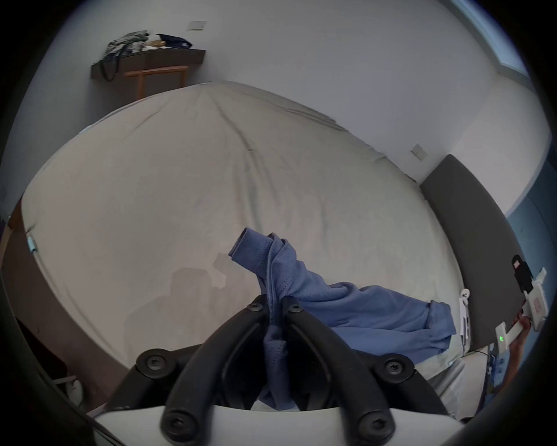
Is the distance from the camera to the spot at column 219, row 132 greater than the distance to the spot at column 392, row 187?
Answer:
Nope
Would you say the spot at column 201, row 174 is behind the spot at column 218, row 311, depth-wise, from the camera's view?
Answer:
Yep
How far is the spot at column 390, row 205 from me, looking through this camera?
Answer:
558 mm
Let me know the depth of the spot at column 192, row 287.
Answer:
184 mm
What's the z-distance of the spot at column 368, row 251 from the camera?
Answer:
343 mm
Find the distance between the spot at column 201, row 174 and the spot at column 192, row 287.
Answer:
215 mm
